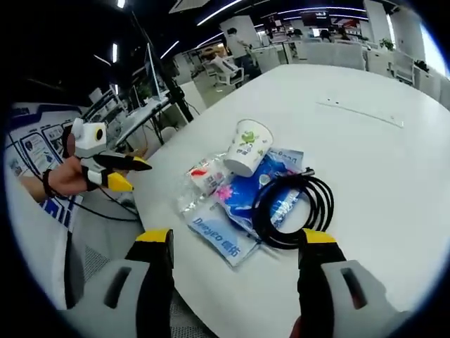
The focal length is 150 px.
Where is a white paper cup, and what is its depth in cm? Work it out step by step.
Location: (252, 141)
Endpoints: (239, 174), (259, 122)
Size in pixels = √((259 − 239)² + (174 − 122)²) = 56 px
True size ≈ 9.3 cm
Distance = focal length × true size ÷ size in pixels = 150 × 9.3 ÷ 56 = 24.9 cm
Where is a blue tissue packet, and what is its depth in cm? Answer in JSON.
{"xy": [236, 195], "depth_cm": 23.6}
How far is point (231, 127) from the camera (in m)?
0.443
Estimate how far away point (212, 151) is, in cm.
38.8
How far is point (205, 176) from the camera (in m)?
0.257
